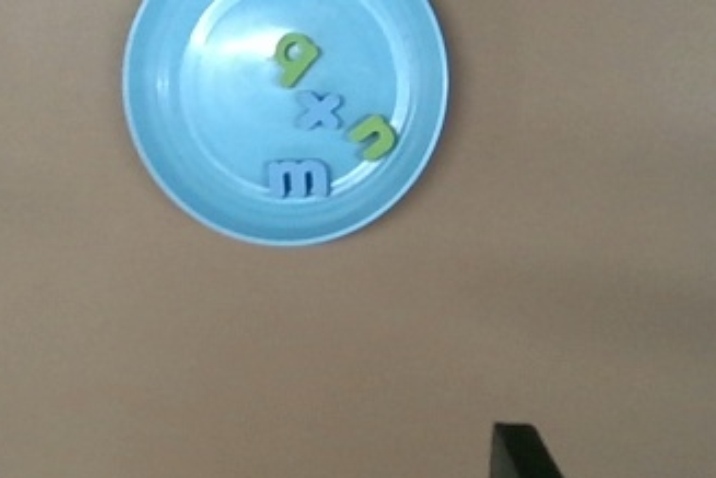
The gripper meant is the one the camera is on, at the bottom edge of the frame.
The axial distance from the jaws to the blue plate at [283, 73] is 378 mm.
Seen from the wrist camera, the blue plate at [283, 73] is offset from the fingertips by 3 mm to the right.
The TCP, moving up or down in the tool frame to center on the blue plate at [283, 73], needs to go 77 mm up.
